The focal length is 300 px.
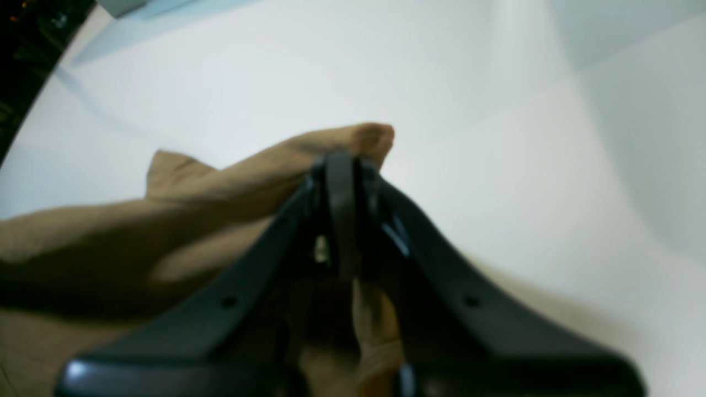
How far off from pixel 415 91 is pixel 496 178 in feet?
0.37

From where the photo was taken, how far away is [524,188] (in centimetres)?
21.3

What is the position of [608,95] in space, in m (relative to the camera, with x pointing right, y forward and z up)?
(0.187, 0.219, 0.076)

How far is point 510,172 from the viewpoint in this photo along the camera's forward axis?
0.22 metres

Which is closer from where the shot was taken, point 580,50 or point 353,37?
point 580,50

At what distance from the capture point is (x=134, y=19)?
0.61 m

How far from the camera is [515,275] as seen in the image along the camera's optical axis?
0.19 meters

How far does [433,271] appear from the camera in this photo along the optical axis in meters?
0.07

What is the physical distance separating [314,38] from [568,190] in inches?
12.61

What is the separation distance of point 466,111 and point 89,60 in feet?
2.38

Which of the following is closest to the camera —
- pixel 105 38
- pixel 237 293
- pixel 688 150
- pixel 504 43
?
pixel 237 293

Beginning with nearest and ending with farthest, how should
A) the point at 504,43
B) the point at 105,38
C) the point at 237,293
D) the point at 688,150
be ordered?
the point at 237,293, the point at 688,150, the point at 504,43, the point at 105,38

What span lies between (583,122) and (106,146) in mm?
554

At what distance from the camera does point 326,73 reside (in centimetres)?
33.5

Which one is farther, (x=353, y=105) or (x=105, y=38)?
(x=105, y=38)

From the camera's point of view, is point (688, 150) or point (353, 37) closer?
point (688, 150)

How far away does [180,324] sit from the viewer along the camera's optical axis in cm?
5.3

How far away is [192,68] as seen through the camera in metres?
0.44

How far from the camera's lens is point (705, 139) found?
0.614 ft

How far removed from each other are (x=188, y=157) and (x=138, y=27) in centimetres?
42.8

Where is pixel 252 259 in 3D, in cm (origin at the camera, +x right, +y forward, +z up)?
(-2.4, 7.1, -1.4)

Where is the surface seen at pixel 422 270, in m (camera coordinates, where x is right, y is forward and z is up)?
(0.015, 0.067, -0.016)

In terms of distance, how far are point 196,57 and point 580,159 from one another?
497mm
